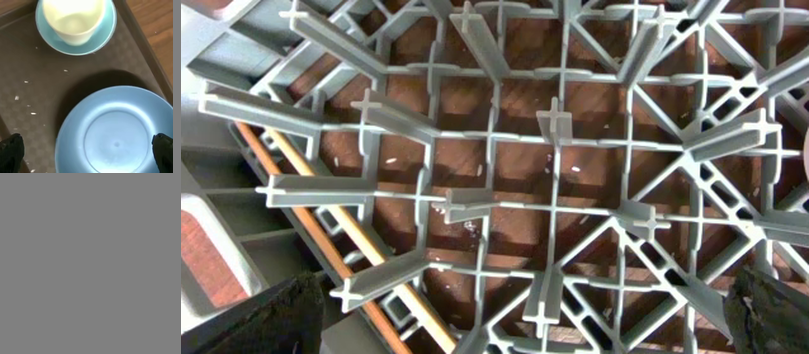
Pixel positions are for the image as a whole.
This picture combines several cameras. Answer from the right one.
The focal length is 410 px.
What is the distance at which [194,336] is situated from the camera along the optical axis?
0.069 metres

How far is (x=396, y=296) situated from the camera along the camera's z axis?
24.3 centimetres

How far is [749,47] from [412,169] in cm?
21.1

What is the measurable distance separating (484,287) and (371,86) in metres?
0.137

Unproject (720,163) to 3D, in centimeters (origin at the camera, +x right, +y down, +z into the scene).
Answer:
(12.7, -0.8, 22.3)

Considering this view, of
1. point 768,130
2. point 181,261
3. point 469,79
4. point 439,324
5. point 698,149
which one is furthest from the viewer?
point 469,79

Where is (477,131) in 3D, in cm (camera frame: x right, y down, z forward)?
(-1.1, -2.8, 25.4)

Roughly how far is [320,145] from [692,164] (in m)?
0.226

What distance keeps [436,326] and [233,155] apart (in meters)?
0.162

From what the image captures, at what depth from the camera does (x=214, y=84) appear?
18.6 centimetres

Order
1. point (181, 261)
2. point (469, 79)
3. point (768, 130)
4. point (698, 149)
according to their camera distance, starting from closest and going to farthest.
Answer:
point (768, 130) → point (181, 261) → point (698, 149) → point (469, 79)

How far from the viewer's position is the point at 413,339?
243mm

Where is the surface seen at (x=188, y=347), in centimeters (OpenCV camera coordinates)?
(-4.6, 2.6, 6.6)

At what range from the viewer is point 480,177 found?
0.253 metres

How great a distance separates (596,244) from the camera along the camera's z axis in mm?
232

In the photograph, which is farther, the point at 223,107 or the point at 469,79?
the point at 469,79

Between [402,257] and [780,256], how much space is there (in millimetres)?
200

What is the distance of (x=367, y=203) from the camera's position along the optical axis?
254 millimetres

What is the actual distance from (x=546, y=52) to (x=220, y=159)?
20.4 centimetres

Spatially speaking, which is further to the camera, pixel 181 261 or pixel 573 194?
pixel 573 194

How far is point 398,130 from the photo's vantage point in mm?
196

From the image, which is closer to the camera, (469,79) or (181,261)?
(181,261)

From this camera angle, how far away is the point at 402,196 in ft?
0.792
